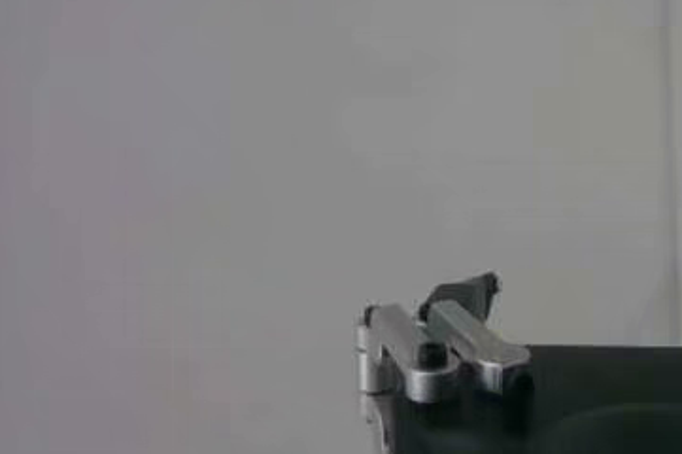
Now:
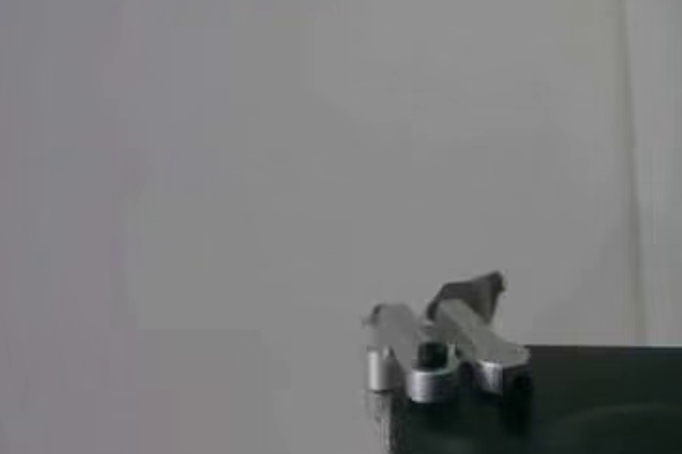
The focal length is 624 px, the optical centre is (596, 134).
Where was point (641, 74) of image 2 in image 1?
out of view
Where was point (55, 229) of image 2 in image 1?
[228, 264]
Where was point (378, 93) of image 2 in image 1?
[476, 165]
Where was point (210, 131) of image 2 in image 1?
[346, 191]
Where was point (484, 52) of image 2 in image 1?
[560, 134]
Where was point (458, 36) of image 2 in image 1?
[540, 122]
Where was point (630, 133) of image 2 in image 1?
[675, 203]
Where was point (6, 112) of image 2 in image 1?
[201, 172]
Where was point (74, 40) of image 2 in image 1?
[253, 119]
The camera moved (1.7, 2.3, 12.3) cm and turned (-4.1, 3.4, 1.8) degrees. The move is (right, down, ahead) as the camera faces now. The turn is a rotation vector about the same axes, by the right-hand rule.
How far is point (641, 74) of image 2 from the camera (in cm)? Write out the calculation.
Match in image 1: out of view, so can't triangulate
Depth by eye ≈ 47.9 cm
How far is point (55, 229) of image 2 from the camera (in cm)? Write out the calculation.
Match in image 1: (228, 264)
Lens distortion: too large to triangulate
Depth by eye ≈ 46.0 cm
